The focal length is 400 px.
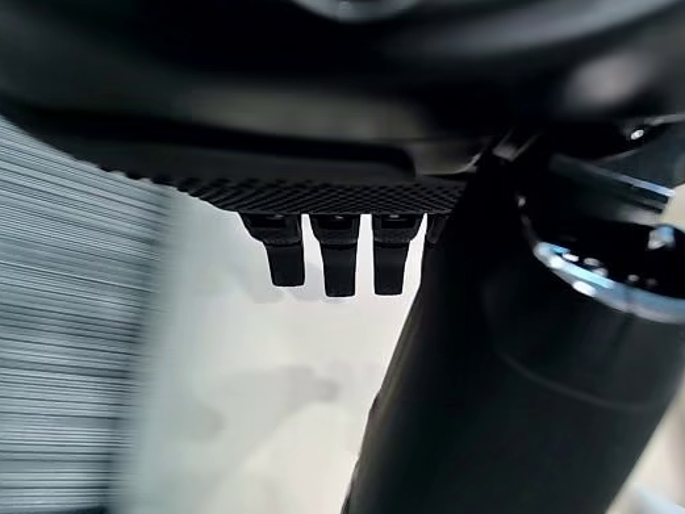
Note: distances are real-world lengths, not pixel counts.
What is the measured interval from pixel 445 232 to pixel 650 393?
4.4cm

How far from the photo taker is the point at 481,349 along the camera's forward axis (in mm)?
66

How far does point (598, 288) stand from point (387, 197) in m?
0.045

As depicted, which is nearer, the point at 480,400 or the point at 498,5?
the point at 498,5

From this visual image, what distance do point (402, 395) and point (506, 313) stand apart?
3.3 cm

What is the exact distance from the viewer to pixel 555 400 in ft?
0.204

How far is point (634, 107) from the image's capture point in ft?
0.176

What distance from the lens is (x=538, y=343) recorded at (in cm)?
6.0

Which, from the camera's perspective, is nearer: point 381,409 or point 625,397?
point 625,397

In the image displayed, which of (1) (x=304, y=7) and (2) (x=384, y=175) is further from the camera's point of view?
(2) (x=384, y=175)

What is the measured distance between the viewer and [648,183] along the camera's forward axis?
61 mm

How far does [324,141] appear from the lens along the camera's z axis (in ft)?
0.203

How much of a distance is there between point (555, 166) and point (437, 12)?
0.030 metres

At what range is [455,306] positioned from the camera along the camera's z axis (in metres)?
0.071

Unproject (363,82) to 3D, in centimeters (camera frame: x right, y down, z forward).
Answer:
(0.3, -2.4, 5.5)

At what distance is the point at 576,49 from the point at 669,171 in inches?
1.17

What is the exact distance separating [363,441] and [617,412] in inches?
2.38

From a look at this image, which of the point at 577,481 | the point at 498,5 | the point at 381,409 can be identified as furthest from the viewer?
the point at 381,409

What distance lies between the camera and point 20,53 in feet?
0.178

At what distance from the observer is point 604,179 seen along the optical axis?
61mm

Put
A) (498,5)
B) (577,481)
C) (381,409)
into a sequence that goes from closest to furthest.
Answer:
(498,5)
(577,481)
(381,409)

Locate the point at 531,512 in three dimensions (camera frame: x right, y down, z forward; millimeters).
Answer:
(36, 48, 73)

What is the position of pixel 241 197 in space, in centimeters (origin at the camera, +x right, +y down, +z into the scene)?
(-2.2, -1.3, 8.8)
